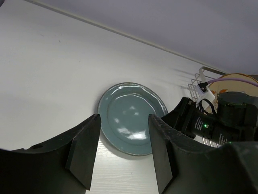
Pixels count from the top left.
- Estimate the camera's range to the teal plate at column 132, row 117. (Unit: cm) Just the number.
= 45
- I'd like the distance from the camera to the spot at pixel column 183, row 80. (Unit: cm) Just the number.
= 65
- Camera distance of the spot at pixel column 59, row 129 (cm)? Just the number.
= 36
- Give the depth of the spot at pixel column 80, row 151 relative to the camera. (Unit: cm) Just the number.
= 9
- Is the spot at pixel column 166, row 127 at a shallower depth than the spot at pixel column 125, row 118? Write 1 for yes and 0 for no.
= 1
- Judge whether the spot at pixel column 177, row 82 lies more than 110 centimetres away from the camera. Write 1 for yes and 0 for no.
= 0
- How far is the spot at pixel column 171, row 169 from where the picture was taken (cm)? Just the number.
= 7
